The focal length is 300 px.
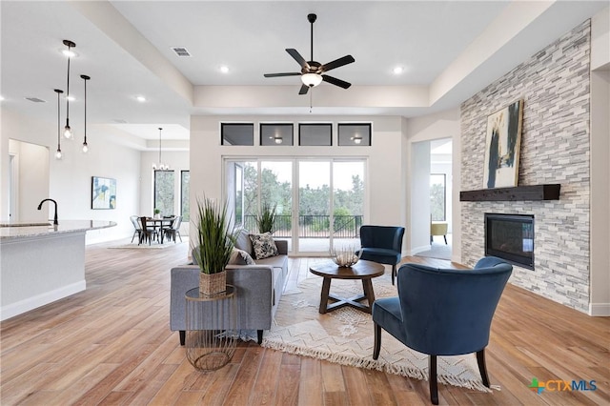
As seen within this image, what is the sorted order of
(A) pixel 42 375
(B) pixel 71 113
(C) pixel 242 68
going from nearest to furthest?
(A) pixel 42 375, (C) pixel 242 68, (B) pixel 71 113

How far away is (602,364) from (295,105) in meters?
5.40

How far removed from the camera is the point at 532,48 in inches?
146

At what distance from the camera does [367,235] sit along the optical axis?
4.99 meters

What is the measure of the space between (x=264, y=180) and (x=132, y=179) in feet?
21.0

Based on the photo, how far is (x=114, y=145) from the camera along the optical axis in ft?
31.4

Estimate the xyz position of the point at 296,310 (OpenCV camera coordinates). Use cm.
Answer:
(-9, 119, 334)

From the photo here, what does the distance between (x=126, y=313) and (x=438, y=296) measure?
321cm

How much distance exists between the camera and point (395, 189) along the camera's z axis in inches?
255

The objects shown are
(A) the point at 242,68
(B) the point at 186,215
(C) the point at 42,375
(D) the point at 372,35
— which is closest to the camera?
(C) the point at 42,375

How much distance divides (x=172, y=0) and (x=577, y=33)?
14.6ft

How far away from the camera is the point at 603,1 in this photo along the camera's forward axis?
2832 mm

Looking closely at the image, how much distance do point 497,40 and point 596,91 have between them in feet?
4.04

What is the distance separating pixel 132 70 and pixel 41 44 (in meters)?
0.97

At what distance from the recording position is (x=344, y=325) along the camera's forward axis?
2.91 metres

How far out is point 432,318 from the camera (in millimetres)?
1747

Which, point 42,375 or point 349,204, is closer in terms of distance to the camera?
point 42,375

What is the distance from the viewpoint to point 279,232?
262 inches

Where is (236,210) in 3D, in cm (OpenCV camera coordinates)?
(-153, 16, 678)

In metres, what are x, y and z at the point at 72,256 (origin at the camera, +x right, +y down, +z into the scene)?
(-3.00, 0.70, 3.89)

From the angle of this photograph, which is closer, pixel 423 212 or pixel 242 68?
pixel 242 68

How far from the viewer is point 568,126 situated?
3400 mm

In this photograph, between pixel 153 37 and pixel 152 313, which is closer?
pixel 152 313
